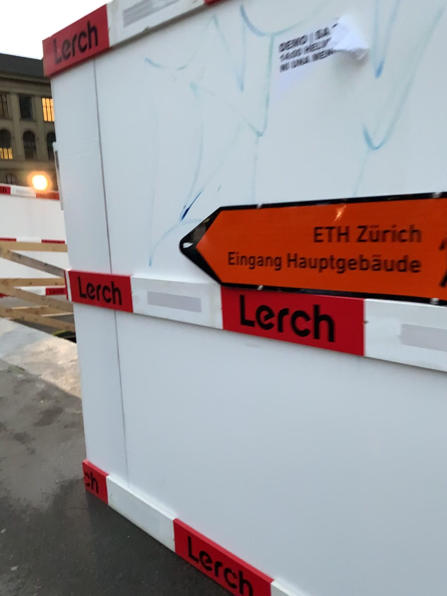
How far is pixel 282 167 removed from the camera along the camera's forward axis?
4.44ft

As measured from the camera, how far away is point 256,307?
1473 mm

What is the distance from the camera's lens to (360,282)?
1.22 metres

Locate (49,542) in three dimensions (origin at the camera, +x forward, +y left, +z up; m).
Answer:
(2.08, 0.73, -1.06)

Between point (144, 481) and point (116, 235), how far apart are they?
3.50 ft

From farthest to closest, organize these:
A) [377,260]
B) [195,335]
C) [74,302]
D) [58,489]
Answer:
[58,489], [74,302], [195,335], [377,260]

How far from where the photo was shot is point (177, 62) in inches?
63.1

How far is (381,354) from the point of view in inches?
47.6

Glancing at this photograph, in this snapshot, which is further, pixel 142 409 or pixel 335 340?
pixel 142 409

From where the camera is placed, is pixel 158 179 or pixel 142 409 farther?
pixel 142 409

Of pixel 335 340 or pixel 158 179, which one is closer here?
pixel 335 340

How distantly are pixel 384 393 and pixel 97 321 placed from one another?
4.48ft

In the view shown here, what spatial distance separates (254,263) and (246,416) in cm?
52

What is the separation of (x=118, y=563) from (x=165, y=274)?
1139 mm

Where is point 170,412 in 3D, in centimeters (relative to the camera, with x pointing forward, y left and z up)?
(192, 20, -47)

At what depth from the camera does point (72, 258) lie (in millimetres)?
2223

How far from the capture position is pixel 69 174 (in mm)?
2145

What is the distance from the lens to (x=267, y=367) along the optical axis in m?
1.49

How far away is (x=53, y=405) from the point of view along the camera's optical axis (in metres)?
3.50

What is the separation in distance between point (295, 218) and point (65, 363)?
3.44 meters

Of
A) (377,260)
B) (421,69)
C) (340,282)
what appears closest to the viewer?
(421,69)

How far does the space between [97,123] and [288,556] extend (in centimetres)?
172

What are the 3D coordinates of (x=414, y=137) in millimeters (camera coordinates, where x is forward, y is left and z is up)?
(1095, -425, 341)
